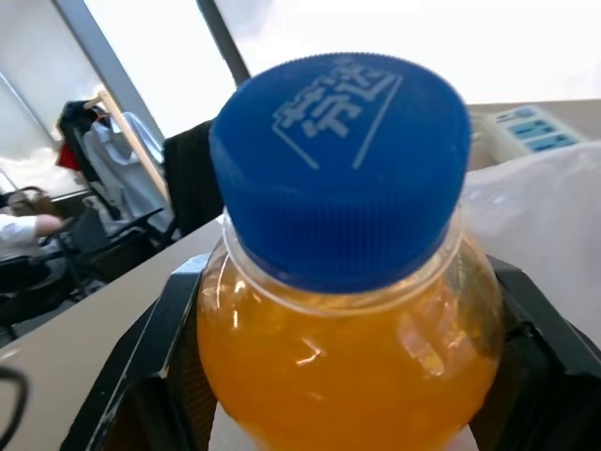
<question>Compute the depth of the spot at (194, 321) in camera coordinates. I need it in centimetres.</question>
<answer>6.8 centimetres</answer>
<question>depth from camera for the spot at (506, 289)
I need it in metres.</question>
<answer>0.069 metres</answer>
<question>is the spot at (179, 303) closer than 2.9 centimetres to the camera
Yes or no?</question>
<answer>No</answer>
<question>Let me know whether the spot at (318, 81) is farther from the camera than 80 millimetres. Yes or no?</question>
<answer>No</answer>
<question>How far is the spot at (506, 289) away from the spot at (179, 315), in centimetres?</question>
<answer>6.1 centimetres</answer>
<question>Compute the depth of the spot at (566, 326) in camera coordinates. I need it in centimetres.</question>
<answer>6.2 centimetres</answer>
